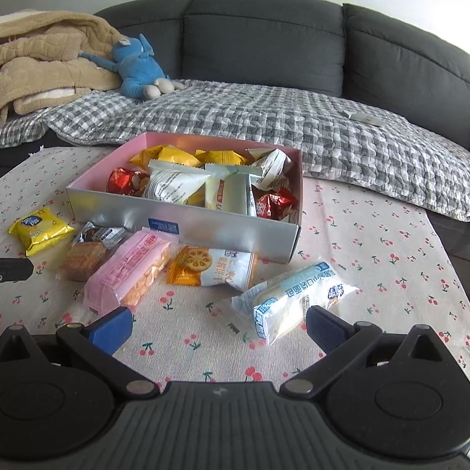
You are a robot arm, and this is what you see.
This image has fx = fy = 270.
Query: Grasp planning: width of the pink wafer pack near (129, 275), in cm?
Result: Just about 4.0 cm.
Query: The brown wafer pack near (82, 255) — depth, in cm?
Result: Its depth is about 21.9 cm.
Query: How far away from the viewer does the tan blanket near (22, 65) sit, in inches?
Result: The depth is 20.2 in.
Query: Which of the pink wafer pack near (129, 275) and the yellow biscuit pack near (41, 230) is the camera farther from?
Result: That's the yellow biscuit pack.
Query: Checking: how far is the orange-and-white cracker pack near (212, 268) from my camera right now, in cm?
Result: It's 22.0 cm away.
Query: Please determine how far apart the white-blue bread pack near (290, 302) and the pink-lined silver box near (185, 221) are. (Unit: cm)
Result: That's roughly 11.6 cm.
